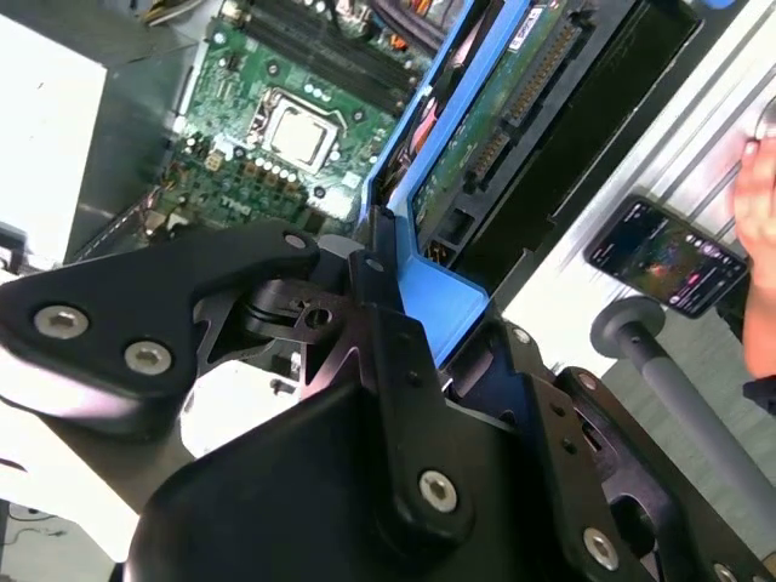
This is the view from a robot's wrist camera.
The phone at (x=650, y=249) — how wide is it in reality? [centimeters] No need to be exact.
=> Approximately 8 centimeters.
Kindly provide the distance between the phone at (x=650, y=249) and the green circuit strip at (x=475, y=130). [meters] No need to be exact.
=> About 0.41 meters apart.
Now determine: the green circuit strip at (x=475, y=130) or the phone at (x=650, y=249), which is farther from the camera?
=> The more distant is the phone.
